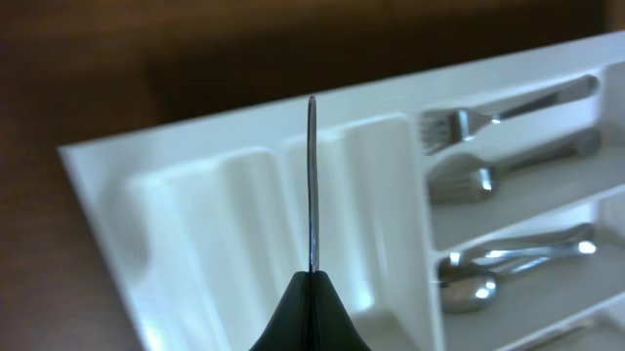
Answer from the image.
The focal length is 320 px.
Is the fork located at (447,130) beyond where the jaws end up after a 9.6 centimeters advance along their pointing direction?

Yep

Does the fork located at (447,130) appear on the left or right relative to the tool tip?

right

